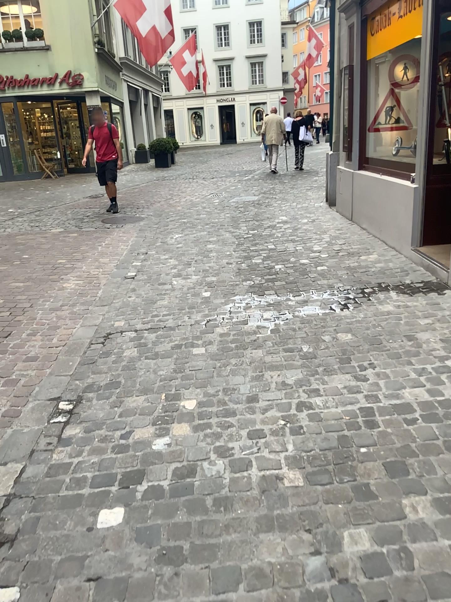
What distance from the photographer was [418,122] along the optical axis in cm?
427

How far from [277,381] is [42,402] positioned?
1292mm

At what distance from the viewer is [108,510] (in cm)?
190

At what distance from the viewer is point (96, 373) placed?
118 inches

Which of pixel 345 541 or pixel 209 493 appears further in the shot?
pixel 209 493

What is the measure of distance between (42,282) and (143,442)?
2921 millimetres

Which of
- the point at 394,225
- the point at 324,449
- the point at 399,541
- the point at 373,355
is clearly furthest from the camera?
the point at 394,225

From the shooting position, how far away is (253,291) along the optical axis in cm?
415

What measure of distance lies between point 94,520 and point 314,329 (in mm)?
1904

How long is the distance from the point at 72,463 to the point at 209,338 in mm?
1352

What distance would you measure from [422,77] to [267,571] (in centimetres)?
400

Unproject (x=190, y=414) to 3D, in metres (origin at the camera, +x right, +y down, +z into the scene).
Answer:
(-0.17, 0.60, 2.49)

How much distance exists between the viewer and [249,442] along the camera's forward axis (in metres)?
2.22

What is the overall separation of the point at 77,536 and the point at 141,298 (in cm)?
258

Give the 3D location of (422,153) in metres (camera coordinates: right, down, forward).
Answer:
(1.67, -1.19, 4.21)

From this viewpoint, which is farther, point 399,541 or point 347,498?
point 347,498

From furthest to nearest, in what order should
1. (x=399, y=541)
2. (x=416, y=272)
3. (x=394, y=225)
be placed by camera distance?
(x=394, y=225)
(x=416, y=272)
(x=399, y=541)

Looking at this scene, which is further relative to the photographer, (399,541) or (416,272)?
(416,272)

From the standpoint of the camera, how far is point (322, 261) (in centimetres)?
481

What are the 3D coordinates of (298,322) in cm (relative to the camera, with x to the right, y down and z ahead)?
(51, 19, 344)

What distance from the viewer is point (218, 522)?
1.79 m

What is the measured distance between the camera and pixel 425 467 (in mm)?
1953

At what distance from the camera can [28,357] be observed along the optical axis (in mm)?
3262
